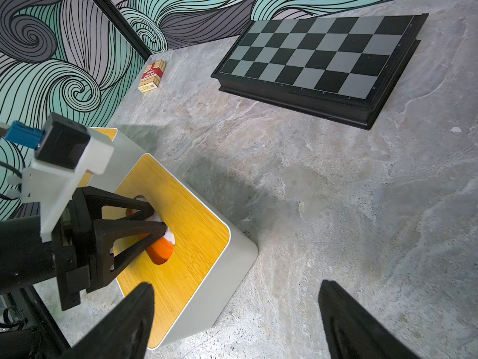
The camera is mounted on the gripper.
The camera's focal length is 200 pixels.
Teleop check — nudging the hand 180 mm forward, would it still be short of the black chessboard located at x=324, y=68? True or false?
True
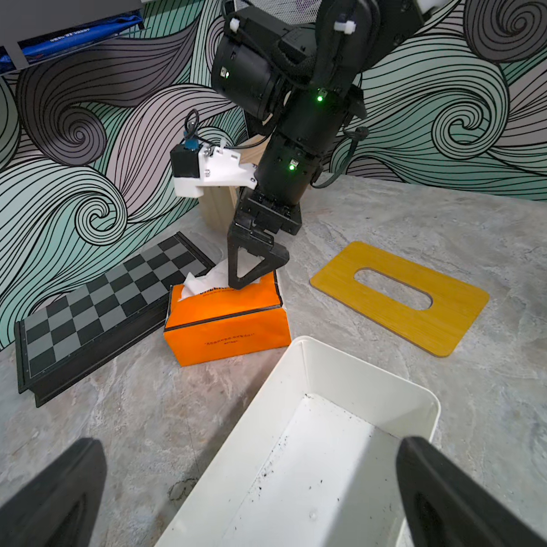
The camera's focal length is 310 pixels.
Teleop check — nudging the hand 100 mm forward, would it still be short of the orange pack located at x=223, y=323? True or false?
True
